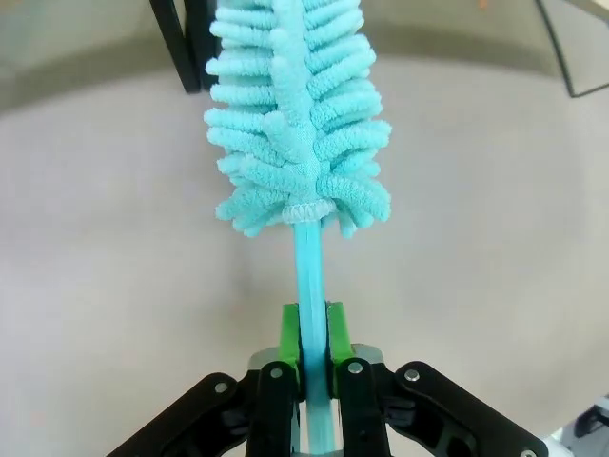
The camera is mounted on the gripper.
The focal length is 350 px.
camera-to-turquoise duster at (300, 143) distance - 4.4 inches.
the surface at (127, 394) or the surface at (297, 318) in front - The surface at (297, 318).
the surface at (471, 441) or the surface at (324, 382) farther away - The surface at (324, 382).
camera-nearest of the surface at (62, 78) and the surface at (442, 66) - The surface at (62, 78).
